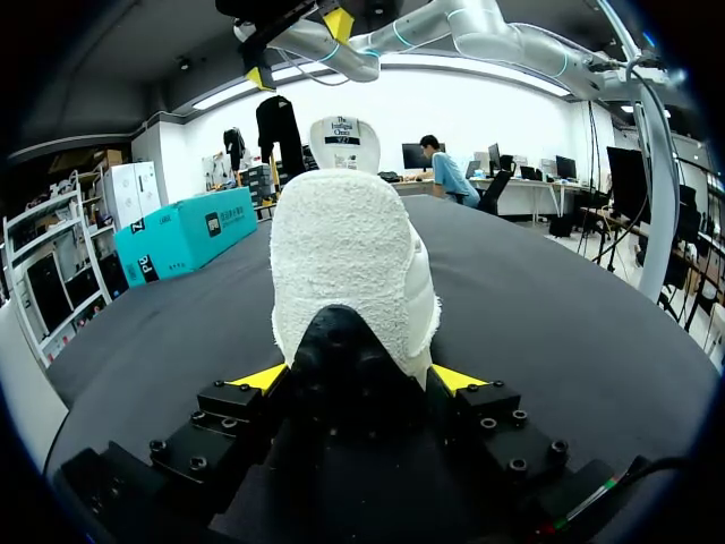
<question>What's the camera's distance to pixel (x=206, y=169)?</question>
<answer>roughly 2.88 meters</answer>
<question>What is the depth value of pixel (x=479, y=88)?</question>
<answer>roughly 2.42 meters</answer>
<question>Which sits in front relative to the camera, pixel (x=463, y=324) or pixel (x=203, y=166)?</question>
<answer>pixel (x=463, y=324)</answer>
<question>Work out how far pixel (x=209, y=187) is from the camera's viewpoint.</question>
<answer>roughly 2.99 meters</answer>
